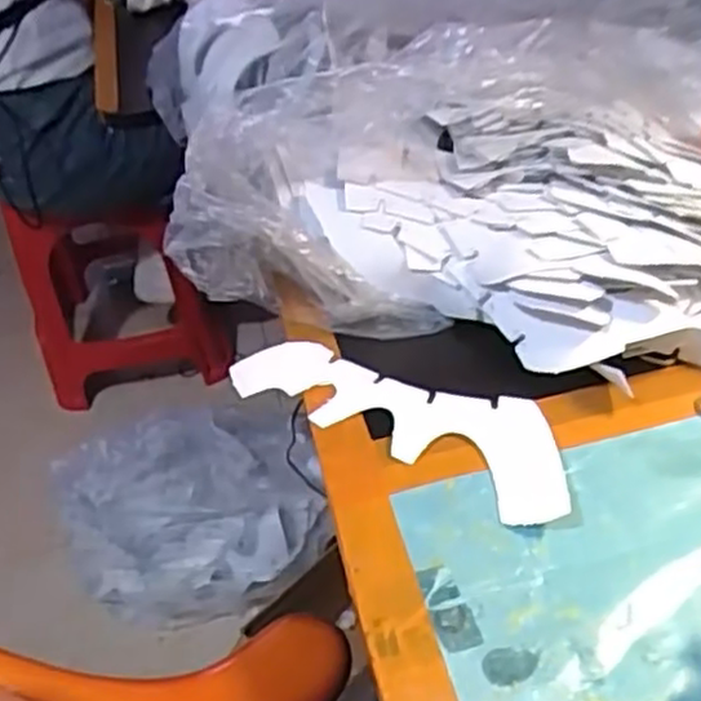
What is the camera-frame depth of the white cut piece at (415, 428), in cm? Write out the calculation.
Edges: (253, 354), (572, 510)
Real size parallel to the image plane ~ 21.8 cm
Size in the image = sqrt((572 - 253)**2 + (510 - 354)**2) = 355 px
Focal length ~ 820 px
Depth = focal length * real size / size in the image = 820 * 21.8 / 355 = 50.4 cm
